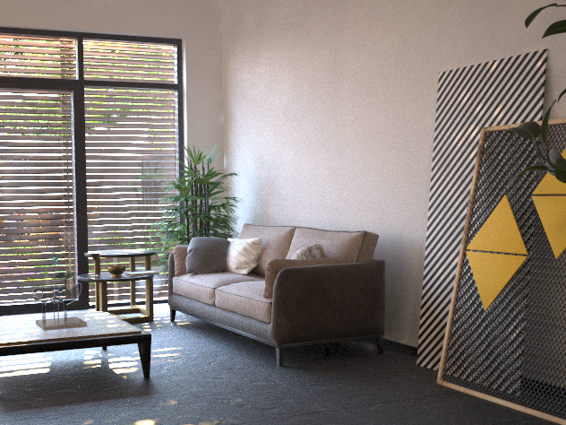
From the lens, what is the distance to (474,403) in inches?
180

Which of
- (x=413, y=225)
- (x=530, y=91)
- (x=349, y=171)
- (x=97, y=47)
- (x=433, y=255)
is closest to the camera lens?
(x=530, y=91)

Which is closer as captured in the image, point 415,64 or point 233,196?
point 415,64

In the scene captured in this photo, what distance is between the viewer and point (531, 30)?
4.87 m

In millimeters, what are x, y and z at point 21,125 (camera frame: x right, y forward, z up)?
(-2686, 8015, 892)

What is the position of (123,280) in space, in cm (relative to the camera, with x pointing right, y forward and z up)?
(-146, 715, -62)

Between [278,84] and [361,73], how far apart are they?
142cm

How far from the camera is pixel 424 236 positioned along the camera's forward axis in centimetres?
579

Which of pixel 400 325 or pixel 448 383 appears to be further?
pixel 400 325

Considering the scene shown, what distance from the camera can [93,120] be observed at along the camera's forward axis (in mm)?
8368

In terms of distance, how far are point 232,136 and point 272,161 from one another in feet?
3.28

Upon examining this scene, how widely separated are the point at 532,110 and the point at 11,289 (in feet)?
18.0

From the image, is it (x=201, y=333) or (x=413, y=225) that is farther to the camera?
(x=201, y=333)

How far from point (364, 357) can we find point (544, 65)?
2.37 m

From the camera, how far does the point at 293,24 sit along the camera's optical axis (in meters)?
7.43

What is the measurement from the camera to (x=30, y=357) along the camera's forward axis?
19.1ft

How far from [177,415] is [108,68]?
5102mm

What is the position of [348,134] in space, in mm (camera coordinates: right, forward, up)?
(539, 6639, 639)

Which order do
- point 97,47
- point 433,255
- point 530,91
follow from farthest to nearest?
point 97,47 → point 433,255 → point 530,91

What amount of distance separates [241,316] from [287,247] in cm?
99

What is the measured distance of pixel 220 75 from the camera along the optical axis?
8.87 meters

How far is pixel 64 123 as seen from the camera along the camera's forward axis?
8.22m

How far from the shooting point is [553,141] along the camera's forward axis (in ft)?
15.2
